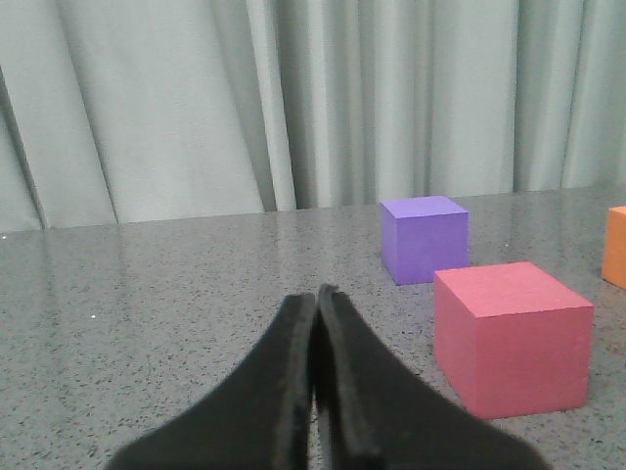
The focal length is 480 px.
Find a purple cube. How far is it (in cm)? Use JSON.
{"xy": [424, 229], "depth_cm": 39.5}
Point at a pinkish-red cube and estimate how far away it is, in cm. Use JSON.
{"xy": [514, 328], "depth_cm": 23.5}
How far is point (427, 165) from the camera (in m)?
0.708
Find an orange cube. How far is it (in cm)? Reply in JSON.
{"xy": [611, 263], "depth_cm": 38.4}
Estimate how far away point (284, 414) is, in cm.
6.6
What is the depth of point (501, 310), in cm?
23.6
